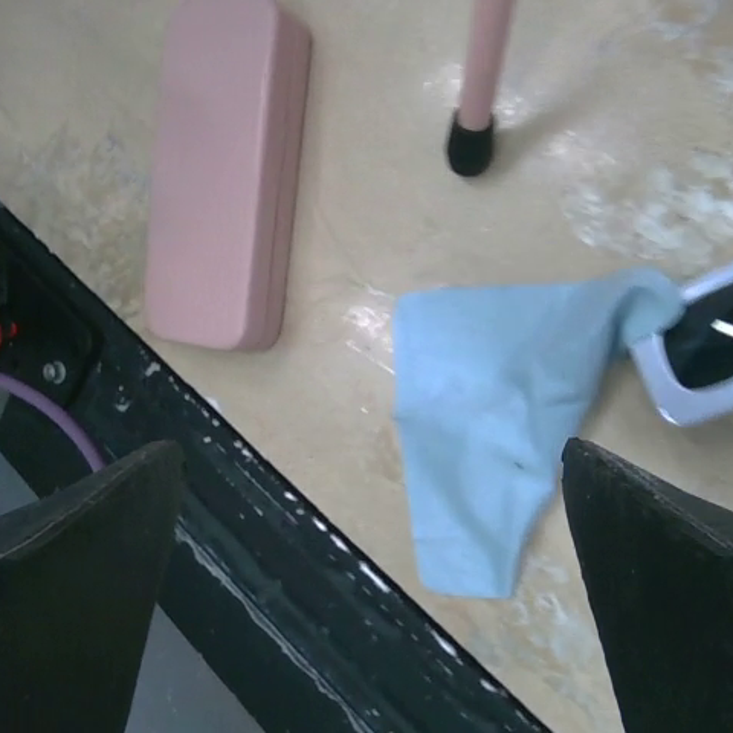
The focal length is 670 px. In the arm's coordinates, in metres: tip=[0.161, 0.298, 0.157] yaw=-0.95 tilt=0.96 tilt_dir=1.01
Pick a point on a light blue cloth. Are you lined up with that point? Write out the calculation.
Light blue cloth: pixel (503, 350)
Going straight down, the gripper lands at: (526, 455)
Error right in the picture ≈ -0.012 m
Error up in the picture ≈ 0.043 m
Picture right, in the arm's axes = (cos(yaw), sin(yaw)) = (cos(-0.95), sin(-0.95)) = (0.582, -0.813)
Picture up, in the arm's axes = (-sin(yaw), cos(yaw)) = (0.813, 0.582)
Move = error right × picture right + error up × picture up = -0.012 × (0.582, -0.813) + 0.043 × (0.813, 0.582) = (0.028, 0.035) m
Target = tip + move = (0.161, 0.298) + (0.028, 0.035) = (0.189, 0.333) m
Length of the move = √(0.028² + 0.035²) = 0.045 m
Lined up (within 0.02 m)? 0.045 ≥ 0.02, so no
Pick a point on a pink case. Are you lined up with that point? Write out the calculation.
Pink case: pixel (234, 75)
Going straight down, the gripper lands at: (526, 455)
Error right in the picture ≈ -0.123 m
Error up in the picture ≈ 0.169 m
Picture right, in the arm's axes = (cos(yaw), sin(yaw)) = (cos(-0.95), sin(-0.95)) = (0.582, -0.813)
Picture up, in the arm's axes = (-sin(yaw), cos(yaw)) = (0.813, 0.582)
Move = error right × picture right + error up × picture up = -0.123 × (0.582, -0.813) + 0.169 × (0.813, 0.582) = (0.066, 0.198) m
Target = tip + move = (0.161, 0.298) + (0.066, 0.198) = (0.227, 0.496) m
Length of the move = √(0.066² + 0.198²) = 0.209 m
Lined up (within 0.02 m)? 0.209 ≥ 0.02, so no
